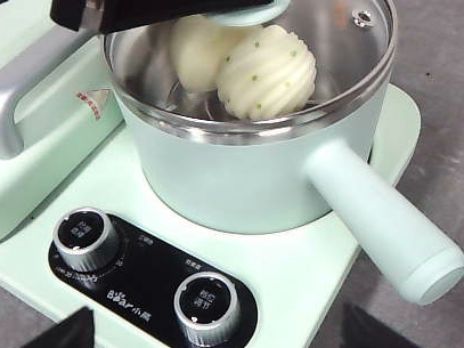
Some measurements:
Would moving the gripper 12 inches in its pointing direction leave it still before the smooth bun at column 197, row 47? Yes or no?
No.
Is the steamer at column 241, row 171 still farther away than 10 inches along the line the tool tip is pointing? Yes or no?
No.
Before grasping the steamer at column 241, row 171, does the gripper need to go left? Yes or no?
No.
Are you pointing at the smooth bun at column 197, row 47 closely enough that the miss is under 0.9 inches? Yes or no?
No.
